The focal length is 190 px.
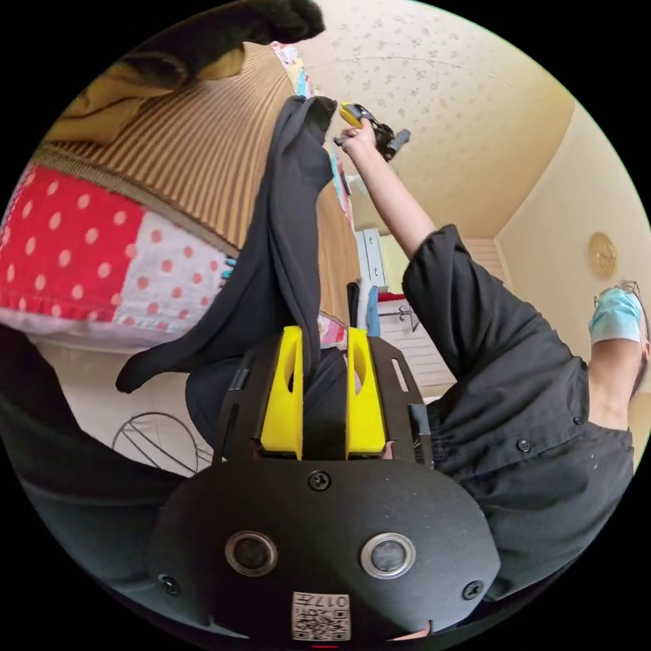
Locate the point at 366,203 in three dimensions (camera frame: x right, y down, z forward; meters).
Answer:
(0.572, -1.993, 2.520)

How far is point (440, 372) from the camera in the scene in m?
3.302

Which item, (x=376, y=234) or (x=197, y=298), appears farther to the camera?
(x=376, y=234)

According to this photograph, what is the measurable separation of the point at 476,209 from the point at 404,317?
246.1 cm

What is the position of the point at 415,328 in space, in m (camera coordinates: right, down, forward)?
(1.621, -0.096, 3.398)

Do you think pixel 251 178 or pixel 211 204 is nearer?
pixel 211 204

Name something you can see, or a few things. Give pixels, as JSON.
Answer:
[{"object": "black long pants", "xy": [285, 237]}, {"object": "brown striped mat", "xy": [203, 148]}, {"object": "red dotted quilt", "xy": [68, 251]}]

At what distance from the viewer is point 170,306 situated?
0.548 feet

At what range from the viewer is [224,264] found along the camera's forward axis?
0.225 metres

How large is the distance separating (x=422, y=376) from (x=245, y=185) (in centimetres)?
388.7

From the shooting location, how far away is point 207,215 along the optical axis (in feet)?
0.581

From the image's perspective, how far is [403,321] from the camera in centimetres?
351.3

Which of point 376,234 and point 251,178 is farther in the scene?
point 376,234

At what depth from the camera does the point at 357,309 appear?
1.209 meters

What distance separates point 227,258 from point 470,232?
4.462 metres

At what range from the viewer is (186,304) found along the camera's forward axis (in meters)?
0.187

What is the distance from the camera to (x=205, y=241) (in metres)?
0.184

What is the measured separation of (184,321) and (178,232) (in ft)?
0.347
